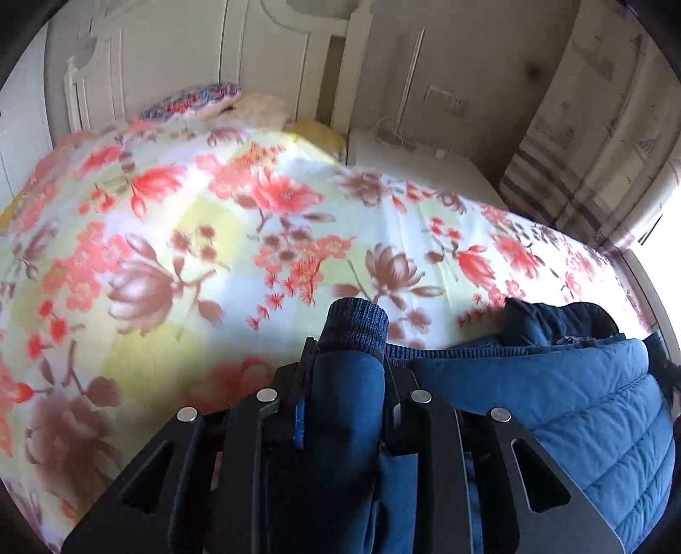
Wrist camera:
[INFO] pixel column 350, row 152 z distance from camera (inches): 28.6
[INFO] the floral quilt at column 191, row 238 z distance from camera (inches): 6.7
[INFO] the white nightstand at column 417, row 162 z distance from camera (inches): 29.8
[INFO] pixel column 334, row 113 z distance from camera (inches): 32.0
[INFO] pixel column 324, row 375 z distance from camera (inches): 3.5
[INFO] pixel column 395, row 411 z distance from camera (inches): 3.0
